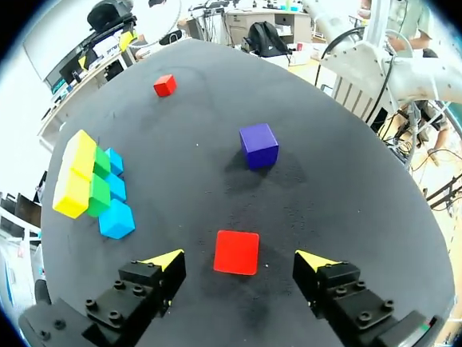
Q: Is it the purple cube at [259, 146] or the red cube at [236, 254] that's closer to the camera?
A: The red cube.
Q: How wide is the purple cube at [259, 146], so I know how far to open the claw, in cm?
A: About 3.2 cm.
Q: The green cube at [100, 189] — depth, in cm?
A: About 13.0 cm.
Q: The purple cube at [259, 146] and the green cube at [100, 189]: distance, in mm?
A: About 166 mm.
